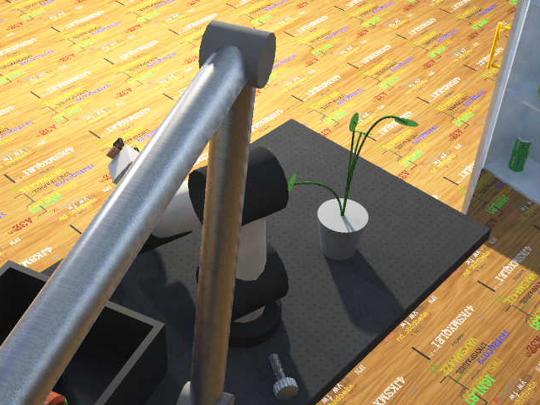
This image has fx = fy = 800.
### depth from camera for the bolt at pixel (x=283, y=383)
approx. 4.2 ft

### For this image, determine the depth of the spot at pixel (x=107, y=356).
approx. 4.4 ft

### I'm wondering how far the spot at pixel (x=39, y=281) is from the bolt at pixel (x=283, y=383).
approx. 1.4 ft

